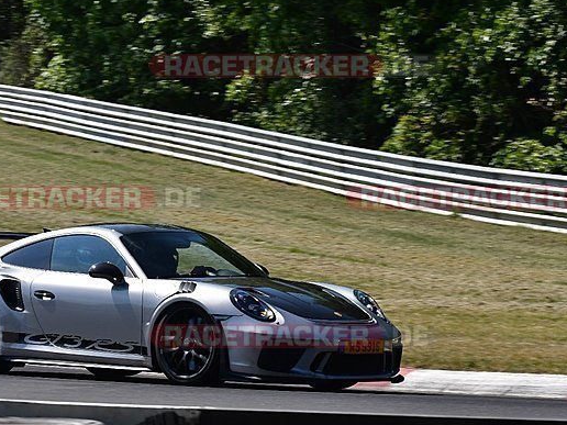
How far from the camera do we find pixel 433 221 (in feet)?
124

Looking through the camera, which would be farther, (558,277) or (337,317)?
(558,277)

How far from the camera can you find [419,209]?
3937 cm

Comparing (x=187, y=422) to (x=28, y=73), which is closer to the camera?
(x=187, y=422)

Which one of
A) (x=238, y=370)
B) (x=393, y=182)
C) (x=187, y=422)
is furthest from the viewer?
(x=393, y=182)

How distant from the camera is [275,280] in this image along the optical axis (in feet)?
60.9

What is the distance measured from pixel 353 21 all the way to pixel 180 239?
31471 millimetres

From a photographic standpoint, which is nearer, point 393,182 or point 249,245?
point 249,245

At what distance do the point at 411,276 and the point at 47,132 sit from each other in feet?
81.9

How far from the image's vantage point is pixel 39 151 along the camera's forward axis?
4983 centimetres

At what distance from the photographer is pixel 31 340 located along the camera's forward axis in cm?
1841

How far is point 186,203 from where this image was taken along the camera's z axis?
133ft

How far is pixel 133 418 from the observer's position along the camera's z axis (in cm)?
922

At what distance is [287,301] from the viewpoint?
17122mm

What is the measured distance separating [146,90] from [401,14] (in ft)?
36.6

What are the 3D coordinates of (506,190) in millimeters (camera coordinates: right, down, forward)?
(3393, -335, 37651)

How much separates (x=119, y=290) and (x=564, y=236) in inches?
730

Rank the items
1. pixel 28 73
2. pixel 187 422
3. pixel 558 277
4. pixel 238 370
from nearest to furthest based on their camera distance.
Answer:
pixel 187 422 → pixel 238 370 → pixel 558 277 → pixel 28 73

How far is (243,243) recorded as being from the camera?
3419cm

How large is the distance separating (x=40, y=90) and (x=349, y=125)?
35.9 feet

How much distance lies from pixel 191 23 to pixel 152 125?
7.26 m

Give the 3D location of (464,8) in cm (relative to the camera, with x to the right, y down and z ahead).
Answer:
(338, -383, 4623)

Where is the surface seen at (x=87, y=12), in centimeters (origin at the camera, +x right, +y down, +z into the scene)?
(-477, -487, 6013)
